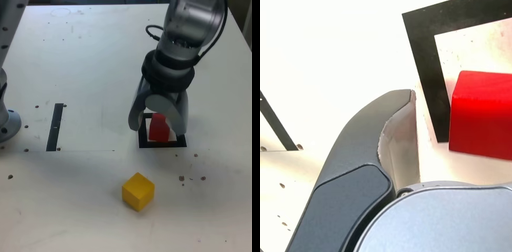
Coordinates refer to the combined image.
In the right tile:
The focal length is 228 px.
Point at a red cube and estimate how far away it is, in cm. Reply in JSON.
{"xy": [488, 115], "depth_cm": 12.1}
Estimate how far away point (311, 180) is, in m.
0.287
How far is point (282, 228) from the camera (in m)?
0.400
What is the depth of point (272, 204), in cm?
36.0
